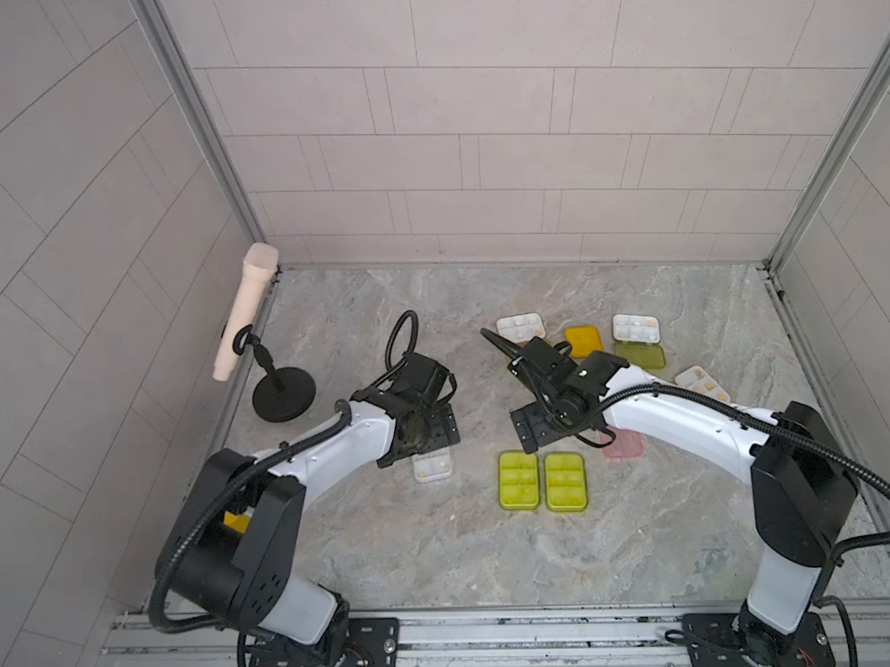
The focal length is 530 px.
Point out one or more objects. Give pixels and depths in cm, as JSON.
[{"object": "beige microphone", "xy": [261, 260], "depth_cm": 79.4}, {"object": "black microphone stand", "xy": [286, 390], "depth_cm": 101.3}, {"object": "aluminium rail frame", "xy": [441, 649], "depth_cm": 74.3}]
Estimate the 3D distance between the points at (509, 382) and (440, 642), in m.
0.44
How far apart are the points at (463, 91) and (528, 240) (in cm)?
37.6
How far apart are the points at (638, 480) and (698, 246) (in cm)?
59.3
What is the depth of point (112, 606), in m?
0.74
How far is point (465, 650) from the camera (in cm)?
74.5
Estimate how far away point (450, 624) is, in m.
0.77
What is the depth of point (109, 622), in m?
0.75
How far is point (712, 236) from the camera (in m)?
1.22
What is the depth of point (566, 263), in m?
1.25
